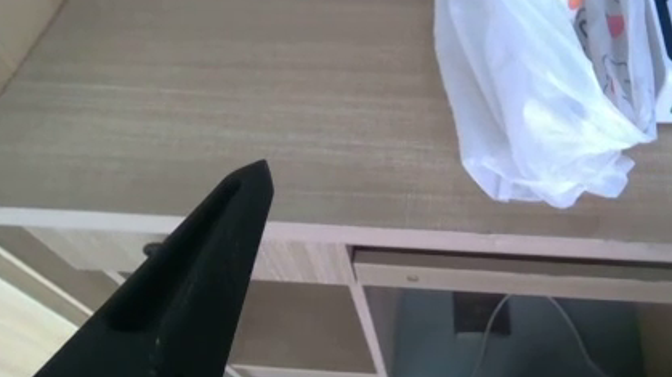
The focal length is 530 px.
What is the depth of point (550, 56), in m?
0.312
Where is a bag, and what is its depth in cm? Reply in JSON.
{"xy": [550, 114], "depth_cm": 31.8}
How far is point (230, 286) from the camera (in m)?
0.103
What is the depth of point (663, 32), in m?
0.416
